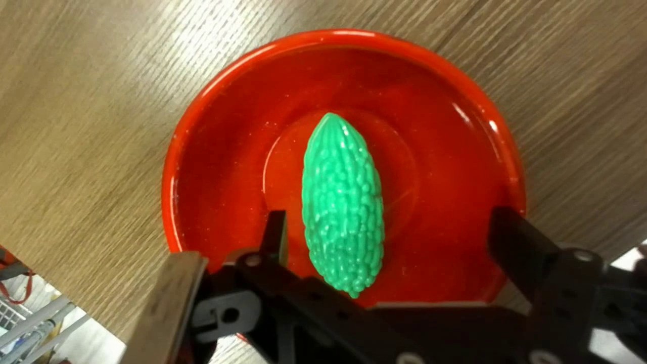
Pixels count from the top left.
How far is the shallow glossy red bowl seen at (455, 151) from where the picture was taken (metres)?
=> 0.17 m.
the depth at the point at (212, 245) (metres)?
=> 0.19 m.
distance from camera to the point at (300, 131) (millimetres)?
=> 199 mm.
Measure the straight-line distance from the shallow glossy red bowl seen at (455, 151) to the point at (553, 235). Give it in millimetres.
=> 83 mm.
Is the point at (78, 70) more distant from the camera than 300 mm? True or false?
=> False.
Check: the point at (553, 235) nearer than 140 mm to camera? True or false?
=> False.
